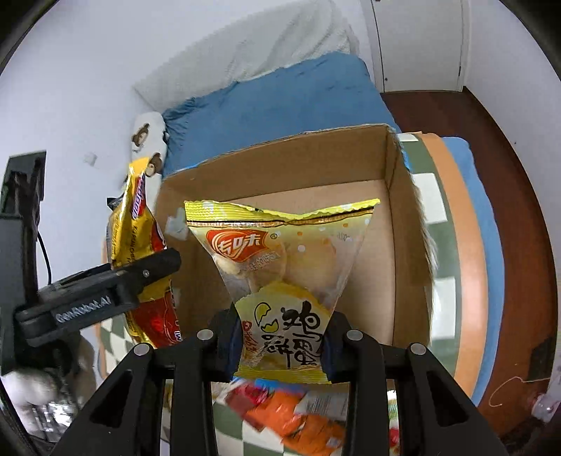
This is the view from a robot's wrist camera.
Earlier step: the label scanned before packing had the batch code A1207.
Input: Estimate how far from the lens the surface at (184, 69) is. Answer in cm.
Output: 103.1
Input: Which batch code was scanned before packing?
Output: Batch code A1207.
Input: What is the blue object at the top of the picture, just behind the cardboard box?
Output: It is a blue pillow or folded piece of bedding.
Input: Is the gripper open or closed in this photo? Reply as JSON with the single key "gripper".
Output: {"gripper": "closed"}
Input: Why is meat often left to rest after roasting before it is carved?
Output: Resting lets the juices settle back into the meat so that fewer run out when it is cut.
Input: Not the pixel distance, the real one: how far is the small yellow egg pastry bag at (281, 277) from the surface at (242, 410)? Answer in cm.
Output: 33.5
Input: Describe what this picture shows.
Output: A black gripper holds a yellow and clear snack bag above an open cardboard box on a striped bed, with more colourful packets nearby.
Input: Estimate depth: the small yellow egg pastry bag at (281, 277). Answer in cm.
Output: 8.4
